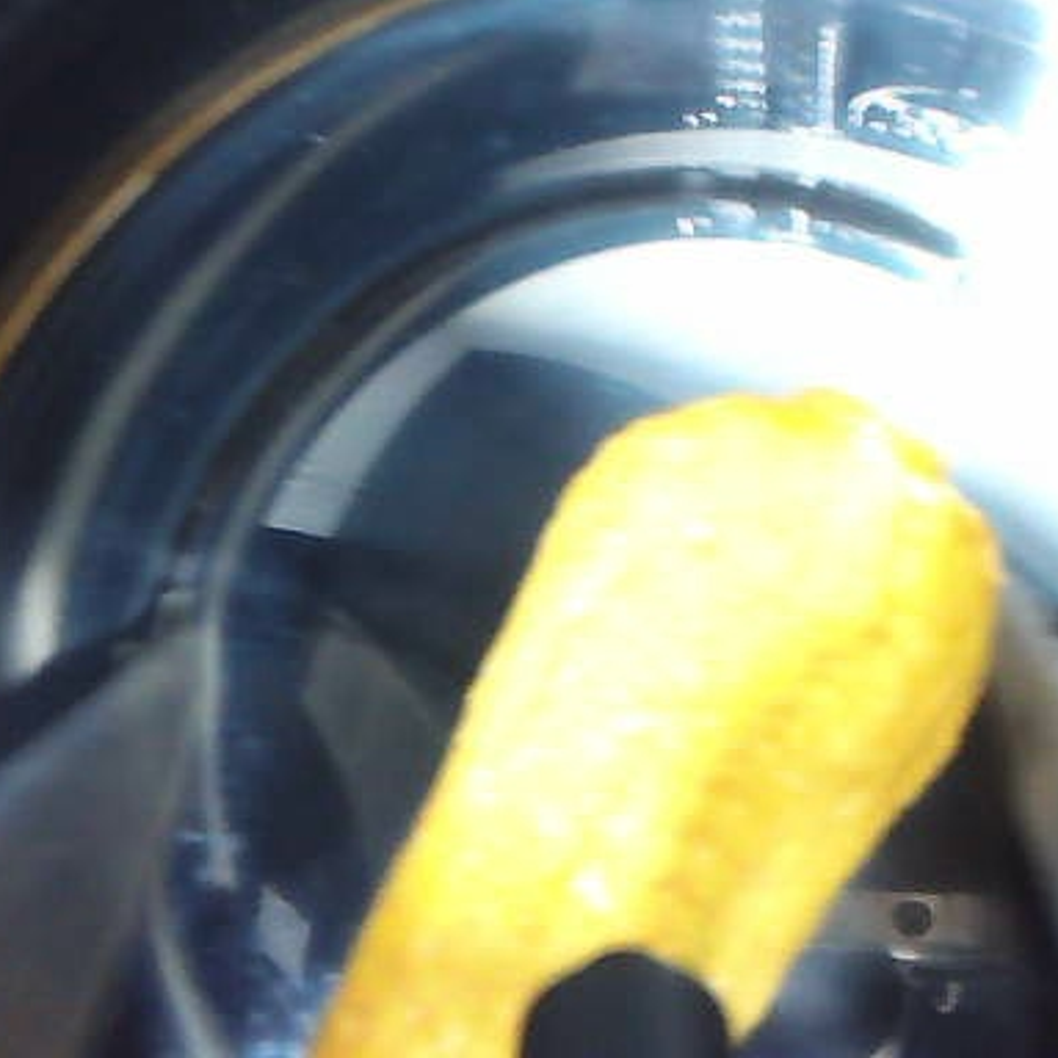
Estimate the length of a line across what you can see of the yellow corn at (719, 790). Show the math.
Actual span ~ 3.7 cm
Edge pixels: (478, 676), (865, 860)
Span in pixels = sqrt((865 - 478)**2 + (860 - 676)**2) = 429 px
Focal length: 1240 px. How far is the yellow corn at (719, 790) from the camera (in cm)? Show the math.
Depth = focal length * actual span / span in pixels = 1240 * 3.7 / 429 = 10.7 cm
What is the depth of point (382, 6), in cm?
13.2
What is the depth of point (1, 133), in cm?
12.2
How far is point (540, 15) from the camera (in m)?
0.134
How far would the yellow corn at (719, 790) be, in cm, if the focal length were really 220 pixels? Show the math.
Depth = focal length * actual span / span in pixels = 220 * 3.7 / 429 = 1.9 cm
